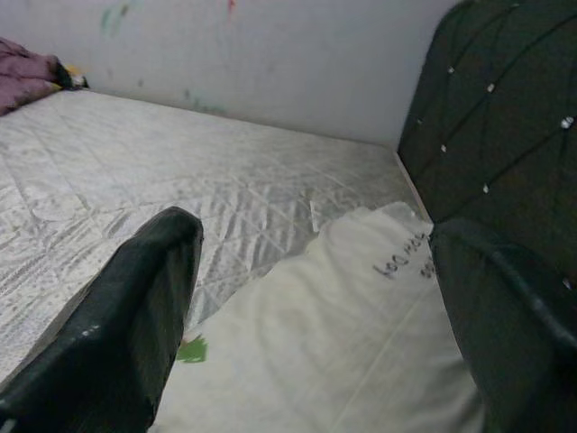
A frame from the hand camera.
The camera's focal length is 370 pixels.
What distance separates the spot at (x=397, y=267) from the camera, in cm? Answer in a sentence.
Looking through the camera, the spot at (x=397, y=267) is about 49.0 cm away.

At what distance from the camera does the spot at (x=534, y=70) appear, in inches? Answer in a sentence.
Seen from the camera, the spot at (x=534, y=70) lies at a depth of 25.5 in.

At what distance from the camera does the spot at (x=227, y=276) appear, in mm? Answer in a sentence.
The distance between the lens and the spot at (x=227, y=276) is 659 mm.

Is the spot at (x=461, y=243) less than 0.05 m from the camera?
no

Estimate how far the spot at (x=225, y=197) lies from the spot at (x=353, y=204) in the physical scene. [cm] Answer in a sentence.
The spot at (x=353, y=204) and the spot at (x=225, y=197) sit about 33.5 cm from each other.

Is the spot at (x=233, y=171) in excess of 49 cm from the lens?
yes

